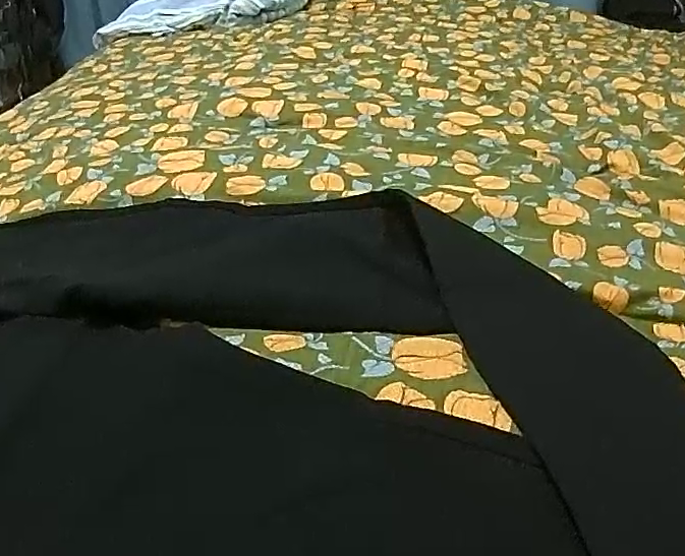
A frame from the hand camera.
does point column 165, row 496 sit further than 20 centimetres away from the lens
Return a boolean. True
Quick one: depth of point column 165, row 527, in centimeters? 31.6 centimetres.
Please estimate how far point column 304, row 508 lies from point column 0, row 217. Use centimeters. 55.0 centimetres.
Estimate the distance from the camera to point column 649, row 492. Use centimeters. 32.9 centimetres.
